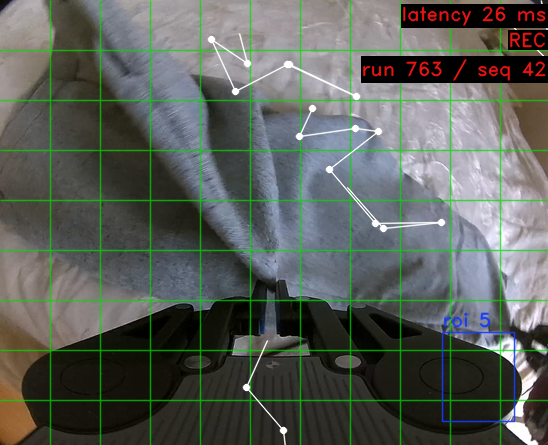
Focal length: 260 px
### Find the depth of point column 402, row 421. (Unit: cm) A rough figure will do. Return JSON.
{"answer_cm": 4}

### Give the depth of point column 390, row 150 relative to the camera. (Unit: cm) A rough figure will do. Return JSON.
{"answer_cm": 30}

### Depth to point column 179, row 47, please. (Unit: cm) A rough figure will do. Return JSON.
{"answer_cm": 23}

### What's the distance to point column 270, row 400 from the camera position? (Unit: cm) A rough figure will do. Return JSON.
{"answer_cm": 5}

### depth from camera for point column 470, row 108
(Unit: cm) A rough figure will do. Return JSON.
{"answer_cm": 44}

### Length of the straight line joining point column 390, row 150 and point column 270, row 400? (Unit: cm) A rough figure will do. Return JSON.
{"answer_cm": 33}

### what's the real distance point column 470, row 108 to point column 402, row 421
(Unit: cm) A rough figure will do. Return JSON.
{"answer_cm": 69}

